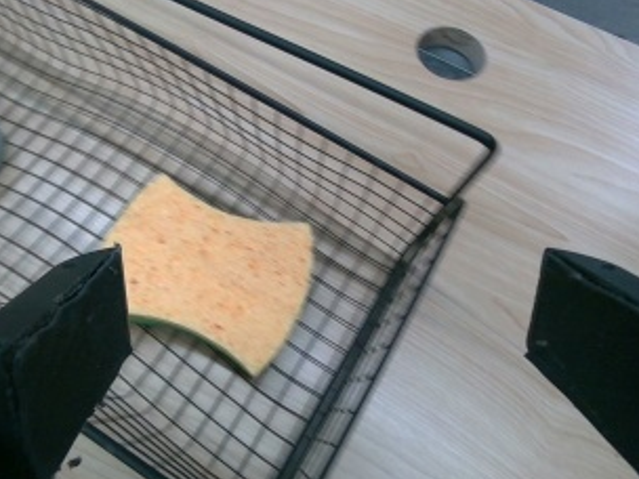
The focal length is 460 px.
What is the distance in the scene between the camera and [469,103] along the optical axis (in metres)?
0.31

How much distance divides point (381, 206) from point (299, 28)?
0.15 meters

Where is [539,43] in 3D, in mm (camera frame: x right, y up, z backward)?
(157, 141, -336)

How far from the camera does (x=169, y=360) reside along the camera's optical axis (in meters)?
0.22

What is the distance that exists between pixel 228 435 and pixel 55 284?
16.3 centimetres

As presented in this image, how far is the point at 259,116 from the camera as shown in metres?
0.28

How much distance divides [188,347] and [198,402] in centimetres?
2.7

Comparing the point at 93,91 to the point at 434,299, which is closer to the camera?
the point at 434,299

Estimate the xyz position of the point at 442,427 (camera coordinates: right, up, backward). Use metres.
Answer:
(0.059, -0.091, -0.226)

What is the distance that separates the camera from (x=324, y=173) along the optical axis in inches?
10.75

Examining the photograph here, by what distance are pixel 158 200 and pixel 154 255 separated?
2.9cm

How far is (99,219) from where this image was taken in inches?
9.66

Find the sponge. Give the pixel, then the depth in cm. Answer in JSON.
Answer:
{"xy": [213, 269], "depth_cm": 21.4}

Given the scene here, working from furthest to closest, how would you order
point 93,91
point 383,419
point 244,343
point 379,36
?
point 379,36, point 93,91, point 383,419, point 244,343

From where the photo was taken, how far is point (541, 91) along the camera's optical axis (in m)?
0.32

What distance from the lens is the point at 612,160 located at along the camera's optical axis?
301 mm

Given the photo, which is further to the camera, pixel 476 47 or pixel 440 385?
pixel 476 47

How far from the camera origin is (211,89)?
0.29m
